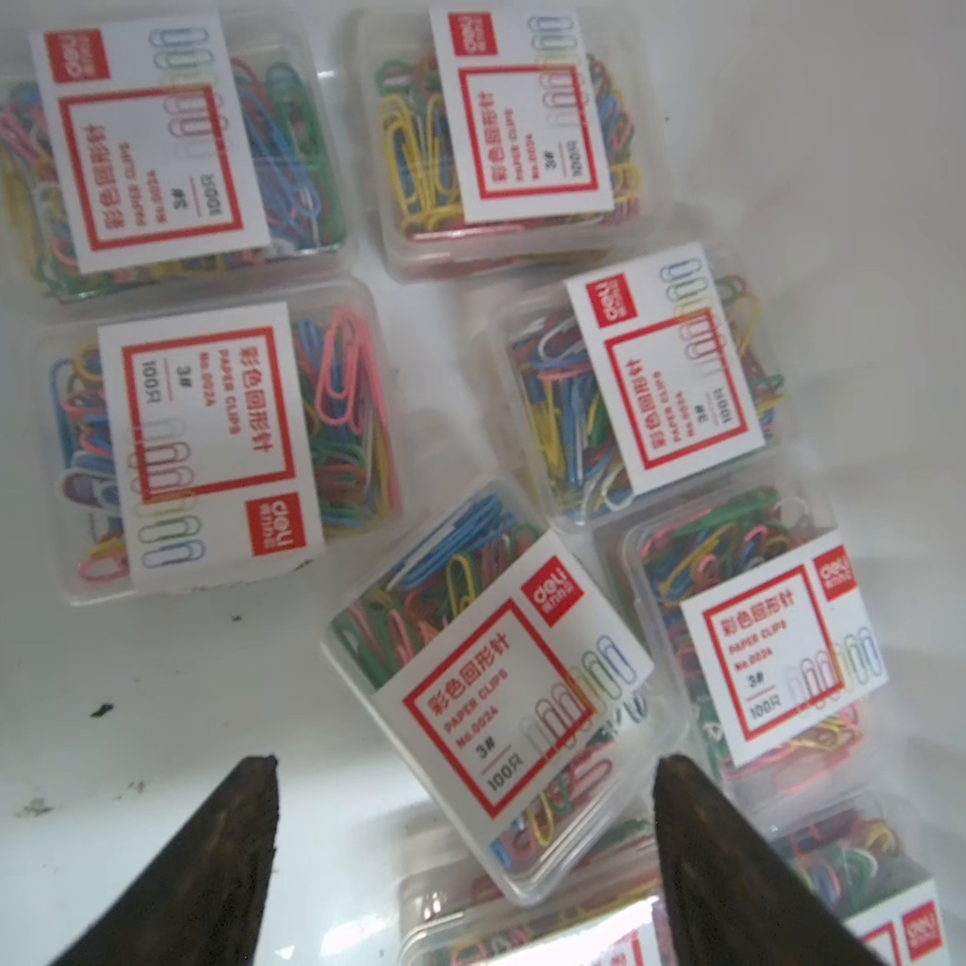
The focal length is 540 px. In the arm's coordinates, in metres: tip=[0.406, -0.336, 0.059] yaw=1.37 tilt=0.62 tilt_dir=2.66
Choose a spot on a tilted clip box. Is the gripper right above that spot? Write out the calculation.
Tilted clip box: at (498, 695)
Going straight down, the gripper lands at: (454, 771)
Error right in the picture ≈ 0.009 m
Error up in the picture ≈ 0.013 m
Picture right, in the arm's axes = (cos(yaw), sin(yaw)) = (cos(1.37), sin(1.37)) = (0.199, 0.980)
Picture up, in the arm's axes = (-sin(yaw), cos(yaw)) = (-0.980, 0.199)
Move = error right * picture right + error up * picture up = 0.009 * (0.199, 0.980) + 0.013 * (-0.980, 0.199) = (-0.011, 0.011) m
Target = tip + move = (0.406, -0.336) + (-0.011, 0.011) = (0.395, -0.325) m
Length of the move = sqrt((-0.011)^2 + 0.011^2) = 0.016 m
Lined up (within 0.02 m)? 0.016 < 0.02, so yes
